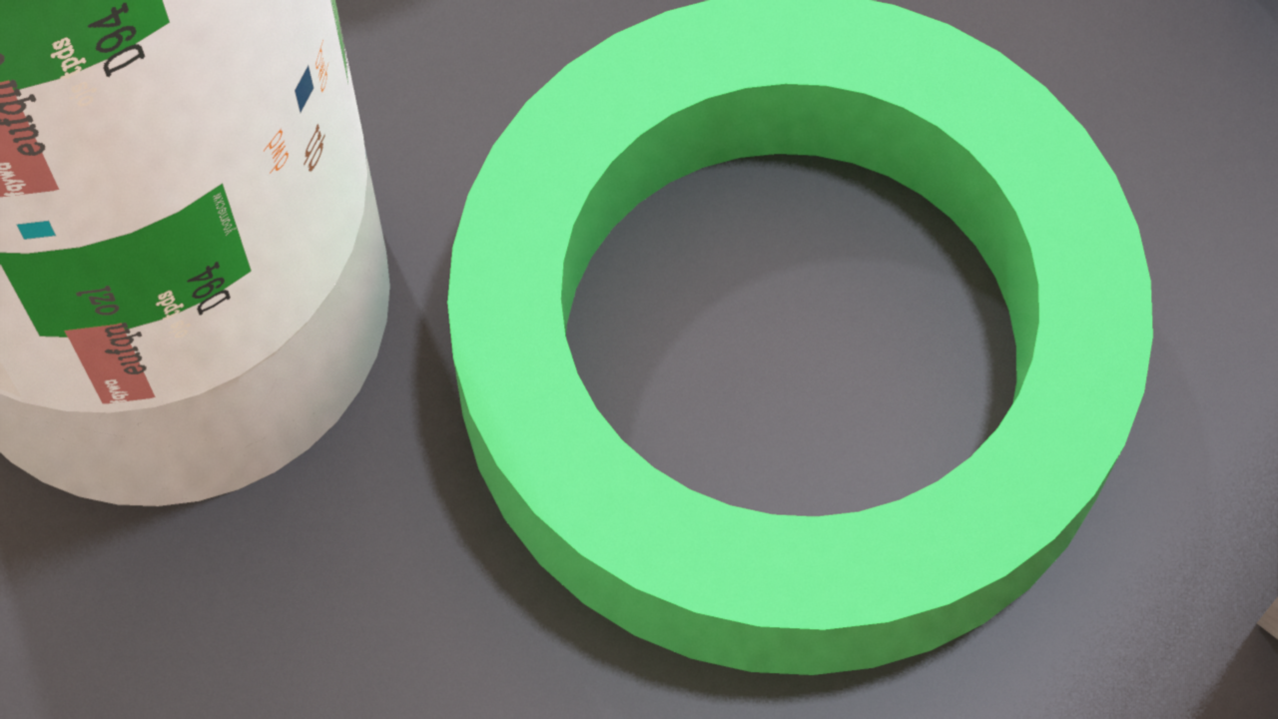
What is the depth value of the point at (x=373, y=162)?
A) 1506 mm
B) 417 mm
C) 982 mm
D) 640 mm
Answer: B
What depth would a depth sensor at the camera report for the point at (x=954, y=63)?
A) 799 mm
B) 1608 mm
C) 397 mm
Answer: C
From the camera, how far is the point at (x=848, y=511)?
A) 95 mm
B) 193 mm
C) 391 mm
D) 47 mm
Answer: C
